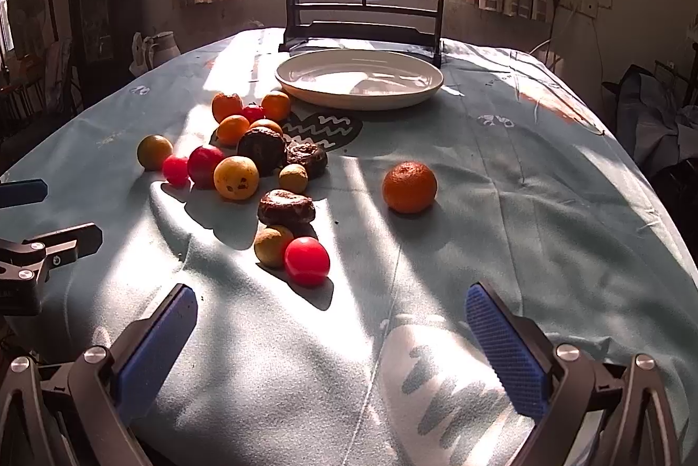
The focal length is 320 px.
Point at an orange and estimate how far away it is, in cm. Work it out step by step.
Pixel: (408, 188)
Edge pixels: (382, 187), (437, 187)
Apparent size = 437 - 382 = 55 px
True size ≈ 4.5 cm
Distance from the camera = focal length * true size / apparent size = 320 * 4.5 / 55 = 26.2 cm
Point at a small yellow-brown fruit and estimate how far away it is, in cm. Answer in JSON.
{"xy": [271, 240], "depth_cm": 21.2}
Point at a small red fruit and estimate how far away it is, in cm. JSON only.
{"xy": [204, 159], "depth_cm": 28.1}
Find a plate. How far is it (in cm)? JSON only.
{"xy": [335, 79], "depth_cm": 51.1}
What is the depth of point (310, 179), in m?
0.30
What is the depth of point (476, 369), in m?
0.14
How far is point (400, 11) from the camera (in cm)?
63.4
